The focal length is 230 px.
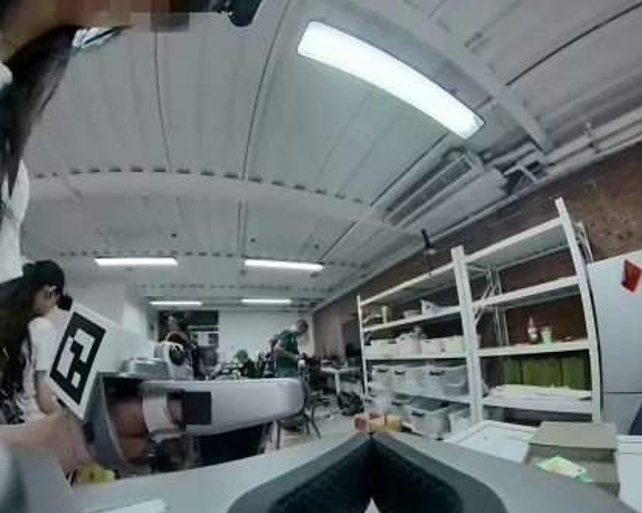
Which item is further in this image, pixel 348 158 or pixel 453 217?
pixel 453 217

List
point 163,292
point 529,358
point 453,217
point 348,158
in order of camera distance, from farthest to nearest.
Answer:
point 163,292 → point 453,217 → point 348,158 → point 529,358

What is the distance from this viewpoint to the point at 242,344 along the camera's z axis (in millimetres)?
5505

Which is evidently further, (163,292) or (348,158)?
(163,292)

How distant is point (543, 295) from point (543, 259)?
45.3 centimetres

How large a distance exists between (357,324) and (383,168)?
9.146 feet

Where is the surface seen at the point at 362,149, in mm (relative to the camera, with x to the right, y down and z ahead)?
(340, -983, 2114)

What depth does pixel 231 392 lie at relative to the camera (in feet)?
0.436

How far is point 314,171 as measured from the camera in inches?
94.65

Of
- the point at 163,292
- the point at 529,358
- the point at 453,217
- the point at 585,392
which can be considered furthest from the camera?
the point at 163,292

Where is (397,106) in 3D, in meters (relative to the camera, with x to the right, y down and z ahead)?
(0.528, -1.181, 1.673)

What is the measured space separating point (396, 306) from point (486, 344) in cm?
168.6

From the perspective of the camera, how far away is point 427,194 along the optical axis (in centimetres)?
226.8

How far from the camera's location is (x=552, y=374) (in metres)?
1.054

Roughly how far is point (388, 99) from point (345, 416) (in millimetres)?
4048

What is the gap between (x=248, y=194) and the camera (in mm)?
2440

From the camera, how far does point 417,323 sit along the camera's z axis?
2815 mm

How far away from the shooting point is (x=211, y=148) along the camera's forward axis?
204.7cm

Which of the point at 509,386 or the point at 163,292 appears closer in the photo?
the point at 509,386

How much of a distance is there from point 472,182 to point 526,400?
6.483 ft

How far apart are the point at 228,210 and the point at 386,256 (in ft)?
8.649

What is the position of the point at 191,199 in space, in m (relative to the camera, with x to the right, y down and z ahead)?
(-1.464, -0.684, 2.655)

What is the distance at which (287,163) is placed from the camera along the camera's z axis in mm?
2297
